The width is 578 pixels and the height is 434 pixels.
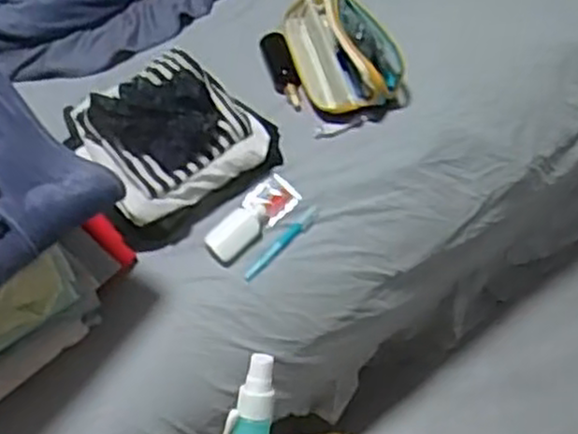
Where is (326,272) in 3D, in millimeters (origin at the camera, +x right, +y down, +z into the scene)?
(54, 79, 1039)

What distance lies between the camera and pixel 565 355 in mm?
1467

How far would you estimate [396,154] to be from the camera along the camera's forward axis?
1106 millimetres

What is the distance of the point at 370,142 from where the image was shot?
1.115 meters

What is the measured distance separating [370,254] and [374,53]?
0.305 m

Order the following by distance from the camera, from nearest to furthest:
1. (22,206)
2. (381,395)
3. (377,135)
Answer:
1. (22,206)
2. (377,135)
3. (381,395)

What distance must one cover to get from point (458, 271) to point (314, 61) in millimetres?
445

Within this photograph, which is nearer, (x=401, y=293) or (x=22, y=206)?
(x=22, y=206)

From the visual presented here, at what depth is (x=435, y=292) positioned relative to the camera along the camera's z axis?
128.7 centimetres

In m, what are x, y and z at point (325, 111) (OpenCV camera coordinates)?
(0.055, -0.161, 1.132)

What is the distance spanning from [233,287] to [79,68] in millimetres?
460

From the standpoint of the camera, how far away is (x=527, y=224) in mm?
1323

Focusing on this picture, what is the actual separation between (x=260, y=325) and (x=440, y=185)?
1.129ft

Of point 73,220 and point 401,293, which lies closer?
point 73,220

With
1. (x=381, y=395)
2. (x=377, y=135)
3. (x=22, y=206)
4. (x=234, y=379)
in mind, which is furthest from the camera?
(x=381, y=395)

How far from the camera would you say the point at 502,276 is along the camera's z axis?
4.912 feet

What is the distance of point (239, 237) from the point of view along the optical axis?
1.047 meters

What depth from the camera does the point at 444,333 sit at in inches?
56.52

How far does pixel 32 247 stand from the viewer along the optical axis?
78.4 cm

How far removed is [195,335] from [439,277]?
1.497 feet

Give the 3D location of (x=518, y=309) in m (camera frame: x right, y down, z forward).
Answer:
(0.476, 0.191, 1.514)

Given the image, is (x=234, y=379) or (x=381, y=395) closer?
(x=234, y=379)

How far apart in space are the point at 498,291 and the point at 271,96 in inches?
26.88
